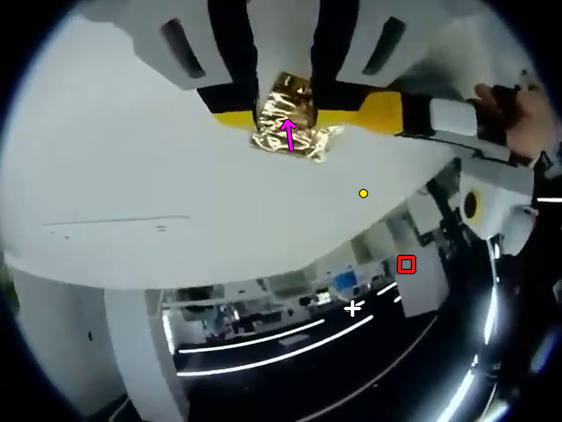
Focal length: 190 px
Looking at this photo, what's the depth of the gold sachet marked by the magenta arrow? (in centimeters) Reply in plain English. The gold sachet marked by the magenta arrow sits 12.6 cm from the camera.
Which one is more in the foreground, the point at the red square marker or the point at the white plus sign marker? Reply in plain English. The nearer to the camera, of the point at the red square marker and the point at the white plus sign marker, is the point at the red square marker.
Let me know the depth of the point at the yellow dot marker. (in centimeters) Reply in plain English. Judging by eye, the point at the yellow dot marker is 27.8 cm from the camera.
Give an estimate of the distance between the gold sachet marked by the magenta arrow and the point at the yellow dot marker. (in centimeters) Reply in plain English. The distance separating the gold sachet marked by the magenta arrow and the point at the yellow dot marker is roughly 20.1 cm.
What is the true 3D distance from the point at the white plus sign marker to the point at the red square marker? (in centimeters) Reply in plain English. The segment joining the point at the white plus sign marker and the point at the red square marker has a length of 187.8 cm.
